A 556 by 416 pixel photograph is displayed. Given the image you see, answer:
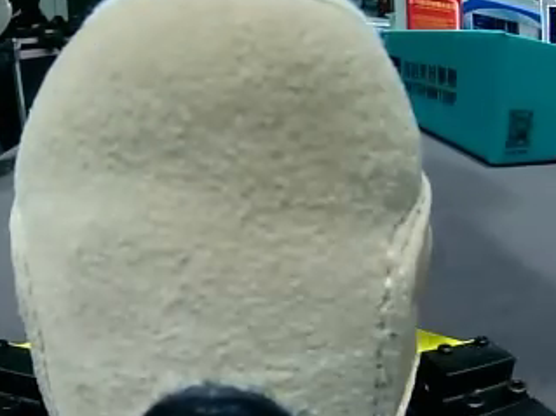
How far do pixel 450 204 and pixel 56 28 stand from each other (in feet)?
7.64

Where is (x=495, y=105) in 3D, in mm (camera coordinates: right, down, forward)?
(228, -102, 324)

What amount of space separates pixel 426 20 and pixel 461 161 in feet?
20.75

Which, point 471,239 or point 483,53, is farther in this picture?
point 483,53

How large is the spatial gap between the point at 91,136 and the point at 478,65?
1.335 feet

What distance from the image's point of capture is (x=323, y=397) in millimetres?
49

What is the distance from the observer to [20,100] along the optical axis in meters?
1.55

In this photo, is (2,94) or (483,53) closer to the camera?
(483,53)

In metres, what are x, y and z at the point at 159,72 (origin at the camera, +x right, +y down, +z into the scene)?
(-0.015, -0.017, 0.043)

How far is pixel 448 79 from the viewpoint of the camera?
0.40 m

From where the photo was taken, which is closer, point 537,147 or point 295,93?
point 295,93

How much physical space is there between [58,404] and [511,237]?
0.26m

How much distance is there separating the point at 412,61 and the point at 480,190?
0.887 feet

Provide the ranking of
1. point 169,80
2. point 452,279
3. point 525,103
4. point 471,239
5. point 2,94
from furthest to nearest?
1. point 2,94
2. point 525,103
3. point 471,239
4. point 452,279
5. point 169,80

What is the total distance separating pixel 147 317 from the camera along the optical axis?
46 mm

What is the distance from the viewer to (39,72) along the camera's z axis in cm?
165.7

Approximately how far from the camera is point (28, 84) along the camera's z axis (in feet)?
5.22

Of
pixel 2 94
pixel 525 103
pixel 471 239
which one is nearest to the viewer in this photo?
pixel 471 239

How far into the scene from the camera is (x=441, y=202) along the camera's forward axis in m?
0.27

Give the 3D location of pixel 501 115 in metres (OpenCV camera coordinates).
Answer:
(0.232, -0.091, 0.323)

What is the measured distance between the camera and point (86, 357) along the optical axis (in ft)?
0.15

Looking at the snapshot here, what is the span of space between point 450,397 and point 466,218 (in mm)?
206

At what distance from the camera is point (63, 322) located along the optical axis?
4.6cm
